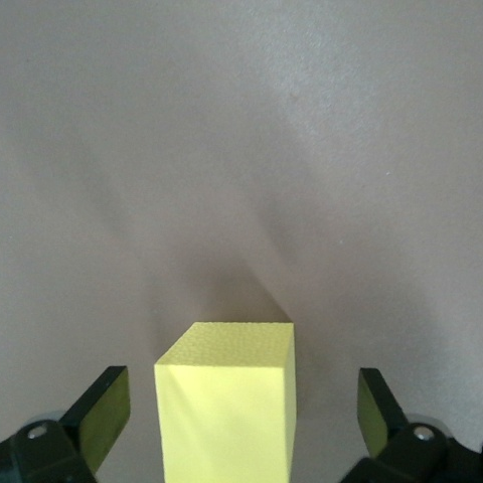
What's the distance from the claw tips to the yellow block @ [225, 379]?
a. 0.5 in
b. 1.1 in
a.

